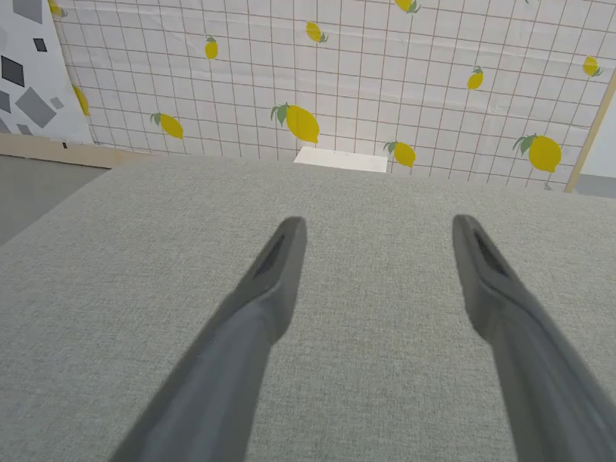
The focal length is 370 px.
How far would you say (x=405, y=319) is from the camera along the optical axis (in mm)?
231

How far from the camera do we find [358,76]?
2.560ft

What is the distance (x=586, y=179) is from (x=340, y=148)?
28.17 inches

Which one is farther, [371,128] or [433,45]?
[371,128]

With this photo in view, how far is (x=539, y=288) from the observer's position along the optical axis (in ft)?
0.804

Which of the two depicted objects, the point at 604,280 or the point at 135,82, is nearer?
the point at 604,280

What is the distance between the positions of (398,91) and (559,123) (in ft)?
1.200

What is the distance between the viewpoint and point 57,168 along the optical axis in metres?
1.107

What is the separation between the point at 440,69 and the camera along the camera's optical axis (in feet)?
2.399

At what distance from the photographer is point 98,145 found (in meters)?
1.050

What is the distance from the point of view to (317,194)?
0.359 m

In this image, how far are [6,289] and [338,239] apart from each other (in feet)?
0.746

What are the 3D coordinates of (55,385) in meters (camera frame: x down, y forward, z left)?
(0.079, 0.212, 0.129)

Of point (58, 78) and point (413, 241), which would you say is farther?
point (58, 78)

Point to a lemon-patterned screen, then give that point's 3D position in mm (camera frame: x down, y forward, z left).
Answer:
(335, 56), at (-372, 768, -56)

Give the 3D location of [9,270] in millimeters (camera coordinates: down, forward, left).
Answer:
(27, 292, 211)

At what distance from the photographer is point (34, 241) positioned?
1.053 feet

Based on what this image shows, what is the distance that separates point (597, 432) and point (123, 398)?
21.1 centimetres
